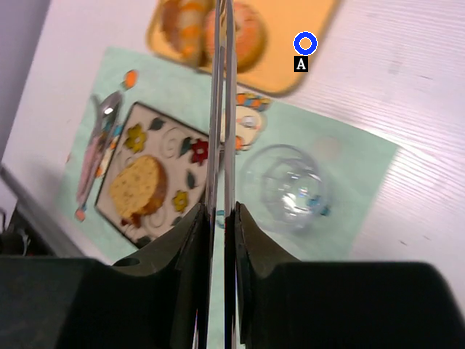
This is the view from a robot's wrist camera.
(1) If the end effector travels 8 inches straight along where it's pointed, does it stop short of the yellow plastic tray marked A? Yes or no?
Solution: yes
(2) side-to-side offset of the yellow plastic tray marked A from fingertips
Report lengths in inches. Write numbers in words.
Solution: right by four inches
